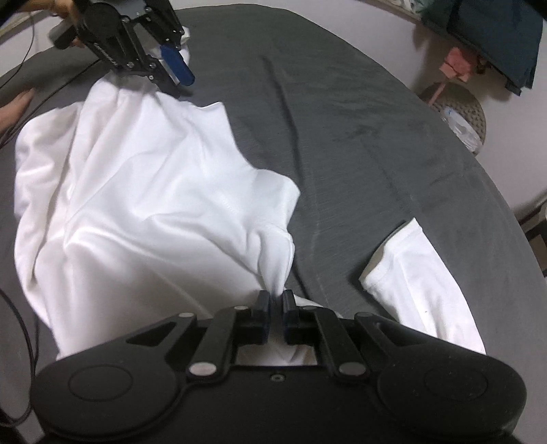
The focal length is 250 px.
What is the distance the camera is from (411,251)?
223mm

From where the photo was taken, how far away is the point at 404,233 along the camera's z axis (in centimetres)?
22.9

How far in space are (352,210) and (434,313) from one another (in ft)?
0.413

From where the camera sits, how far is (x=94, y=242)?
0.136 metres

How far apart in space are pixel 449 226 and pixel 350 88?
10.44 inches

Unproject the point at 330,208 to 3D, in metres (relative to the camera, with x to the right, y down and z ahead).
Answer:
(0.047, -0.027, 0.230)

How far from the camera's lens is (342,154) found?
0.267m

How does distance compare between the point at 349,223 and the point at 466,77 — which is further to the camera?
the point at 466,77

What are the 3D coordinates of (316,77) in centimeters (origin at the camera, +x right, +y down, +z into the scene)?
(6.0, -25.6, 34.8)

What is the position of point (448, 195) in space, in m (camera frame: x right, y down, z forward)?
(0.225, -0.056, 0.283)

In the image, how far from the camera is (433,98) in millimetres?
1099

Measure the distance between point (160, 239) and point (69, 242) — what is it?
0.069 m

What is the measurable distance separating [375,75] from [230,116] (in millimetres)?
347

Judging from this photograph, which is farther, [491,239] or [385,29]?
[385,29]

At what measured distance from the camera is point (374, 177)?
0.262m

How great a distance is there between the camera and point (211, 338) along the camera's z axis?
7.2 centimetres

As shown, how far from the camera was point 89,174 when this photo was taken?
155 millimetres

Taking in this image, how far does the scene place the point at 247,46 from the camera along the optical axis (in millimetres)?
368

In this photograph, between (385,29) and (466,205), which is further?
(385,29)

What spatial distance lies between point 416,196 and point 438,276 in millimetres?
99

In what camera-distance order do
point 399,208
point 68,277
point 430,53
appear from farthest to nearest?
1. point 430,53
2. point 399,208
3. point 68,277

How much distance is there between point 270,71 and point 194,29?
256 millimetres

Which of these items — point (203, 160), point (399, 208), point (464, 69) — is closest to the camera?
point (203, 160)
